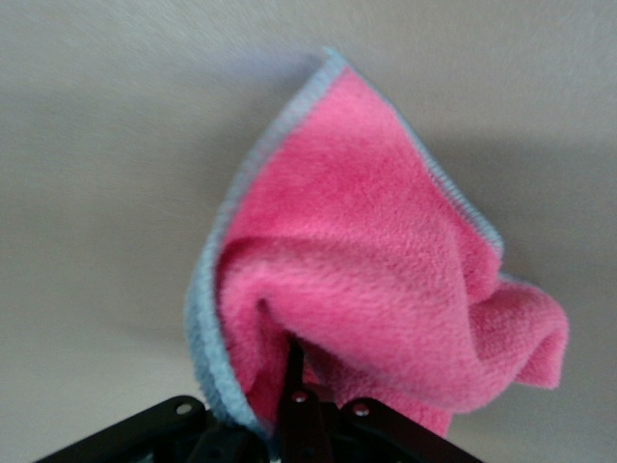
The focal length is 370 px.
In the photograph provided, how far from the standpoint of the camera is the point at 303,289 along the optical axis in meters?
0.123

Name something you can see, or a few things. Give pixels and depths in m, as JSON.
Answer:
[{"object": "cloth", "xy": [386, 280], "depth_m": 0.129}]

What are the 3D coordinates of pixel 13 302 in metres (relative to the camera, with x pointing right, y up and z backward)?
(-0.148, -0.035, -0.184)

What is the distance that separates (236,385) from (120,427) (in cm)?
3.2

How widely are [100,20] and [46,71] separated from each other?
1.20 inches

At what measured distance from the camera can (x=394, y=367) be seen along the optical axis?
0.131 m

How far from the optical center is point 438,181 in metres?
0.146

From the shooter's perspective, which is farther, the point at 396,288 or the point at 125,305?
the point at 125,305

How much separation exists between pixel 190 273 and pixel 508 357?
13.8 cm

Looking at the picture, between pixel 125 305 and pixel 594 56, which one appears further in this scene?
pixel 125 305

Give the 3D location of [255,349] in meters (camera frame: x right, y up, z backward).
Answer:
(-0.018, -0.038, -0.121)

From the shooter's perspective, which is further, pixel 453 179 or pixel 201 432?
pixel 453 179

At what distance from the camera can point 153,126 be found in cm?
15.0

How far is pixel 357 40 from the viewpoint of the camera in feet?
0.442

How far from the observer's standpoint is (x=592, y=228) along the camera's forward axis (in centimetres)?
15.5

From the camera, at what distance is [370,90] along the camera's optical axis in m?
0.139

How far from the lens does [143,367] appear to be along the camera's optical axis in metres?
0.194

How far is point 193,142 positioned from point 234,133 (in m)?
0.018
